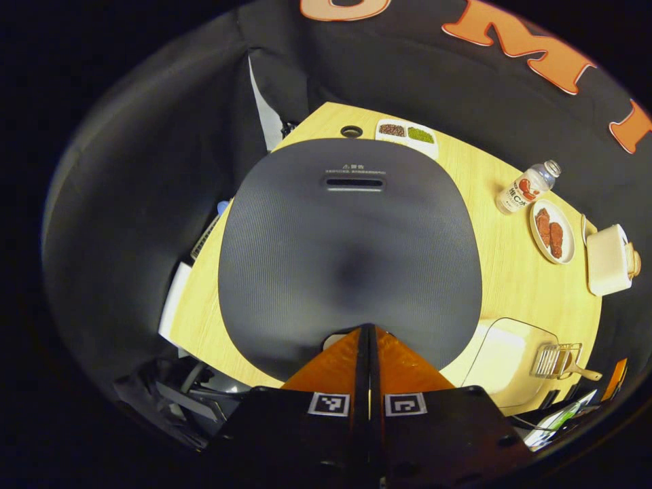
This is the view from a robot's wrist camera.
From the camera, how far is the dark rice cooker at (x=350, y=250)? Answer in a sentence.
Answer: Along the camera's viewing axis, the dark rice cooker at (x=350, y=250) is 16.8 centimeters out.
pixel (x=484, y=242) or pixel (x=313, y=102) nearer to camera
Answer in a sentence.
Answer: In the depth comparison of pixel (x=484, y=242) and pixel (x=313, y=102), the closer one is pixel (x=484, y=242).
I'm wondering how far pixel (x=484, y=242) is from the dark rice cooker at (x=350, y=250). Answer in a sentence.
Answer: Pixel (x=484, y=242) lies at a distance from the dark rice cooker at (x=350, y=250) of about 34.2 centimeters.
